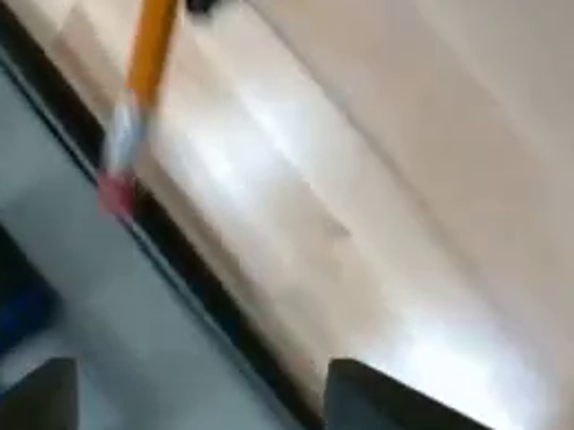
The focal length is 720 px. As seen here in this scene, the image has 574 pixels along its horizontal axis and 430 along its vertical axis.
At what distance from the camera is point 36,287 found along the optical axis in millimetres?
2555

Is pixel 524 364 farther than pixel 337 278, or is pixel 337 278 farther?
pixel 337 278

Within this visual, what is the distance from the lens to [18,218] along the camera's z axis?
2.423m

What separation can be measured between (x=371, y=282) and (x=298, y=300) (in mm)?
48

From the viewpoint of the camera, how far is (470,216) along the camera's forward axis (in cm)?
27.6

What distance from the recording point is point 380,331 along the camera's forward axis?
0.333 metres

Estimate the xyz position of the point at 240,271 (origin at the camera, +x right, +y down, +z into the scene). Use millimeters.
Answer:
(-25, 29, 371)

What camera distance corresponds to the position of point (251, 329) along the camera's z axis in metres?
0.388

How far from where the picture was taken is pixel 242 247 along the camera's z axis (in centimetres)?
36.2

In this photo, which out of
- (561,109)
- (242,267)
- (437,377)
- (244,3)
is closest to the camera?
(561,109)

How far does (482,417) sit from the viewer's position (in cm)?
32.1

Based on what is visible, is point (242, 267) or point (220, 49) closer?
point (220, 49)

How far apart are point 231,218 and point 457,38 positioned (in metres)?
0.147

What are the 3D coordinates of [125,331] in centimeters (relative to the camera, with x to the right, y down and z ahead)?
(-54.2, 39.0, 234.0)

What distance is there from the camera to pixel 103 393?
269.5 cm

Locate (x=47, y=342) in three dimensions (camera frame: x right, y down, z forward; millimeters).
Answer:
(-965, 514, 2762)

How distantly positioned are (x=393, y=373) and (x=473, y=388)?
38 millimetres

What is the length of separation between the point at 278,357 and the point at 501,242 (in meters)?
0.155

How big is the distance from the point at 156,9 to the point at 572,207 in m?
0.163

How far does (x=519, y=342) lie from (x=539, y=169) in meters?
0.074

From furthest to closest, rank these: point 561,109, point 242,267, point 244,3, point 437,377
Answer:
point 242,267 > point 437,377 > point 244,3 > point 561,109

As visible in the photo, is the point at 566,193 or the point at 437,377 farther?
the point at 437,377

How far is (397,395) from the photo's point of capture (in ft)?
0.306
